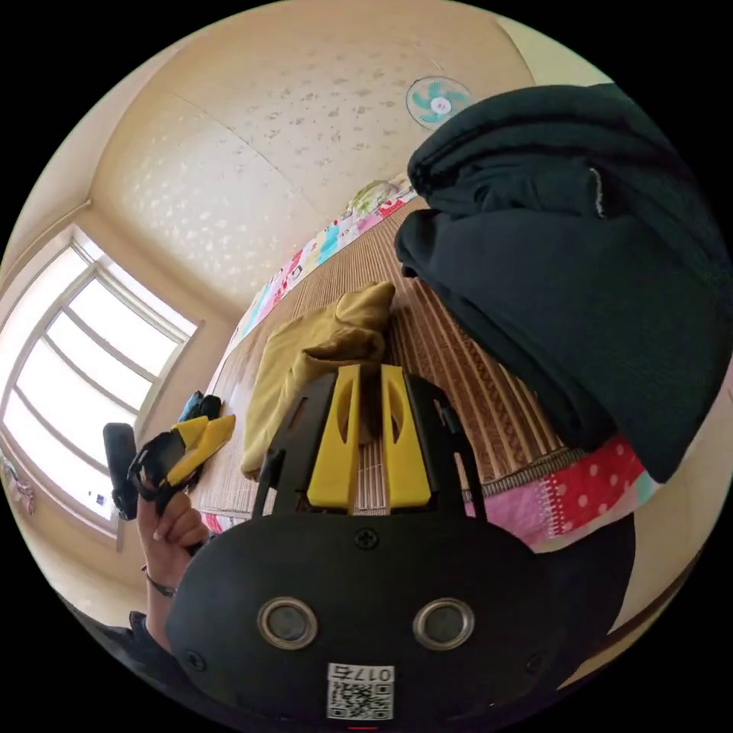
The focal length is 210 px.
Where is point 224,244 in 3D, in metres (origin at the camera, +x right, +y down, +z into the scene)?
(-1.065, -0.963, 1.209)

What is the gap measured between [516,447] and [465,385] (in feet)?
0.234

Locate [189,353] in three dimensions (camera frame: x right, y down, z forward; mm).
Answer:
(-1364, -157, 1301)

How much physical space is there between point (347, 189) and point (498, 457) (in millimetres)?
1531

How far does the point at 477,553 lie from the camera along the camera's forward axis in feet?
0.126

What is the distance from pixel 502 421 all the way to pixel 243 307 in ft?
6.631

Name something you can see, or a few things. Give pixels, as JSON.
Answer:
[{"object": "yellow long sleeve", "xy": [321, 351]}, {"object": "window", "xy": [83, 381]}]

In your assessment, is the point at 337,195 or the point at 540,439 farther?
the point at 337,195

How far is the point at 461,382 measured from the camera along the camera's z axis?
18.7cm

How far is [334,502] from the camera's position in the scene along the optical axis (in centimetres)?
5.9

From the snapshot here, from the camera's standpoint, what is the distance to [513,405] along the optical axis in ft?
0.484

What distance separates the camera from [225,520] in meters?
0.302

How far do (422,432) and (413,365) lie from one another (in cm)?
15.9

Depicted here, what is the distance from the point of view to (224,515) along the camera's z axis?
0.310 m

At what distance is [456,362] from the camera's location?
20.1cm

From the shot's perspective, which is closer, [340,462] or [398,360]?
[340,462]

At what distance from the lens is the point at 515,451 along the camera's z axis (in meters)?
0.130

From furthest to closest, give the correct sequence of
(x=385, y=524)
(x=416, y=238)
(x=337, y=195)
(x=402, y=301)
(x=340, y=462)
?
1. (x=337, y=195)
2. (x=402, y=301)
3. (x=416, y=238)
4. (x=340, y=462)
5. (x=385, y=524)
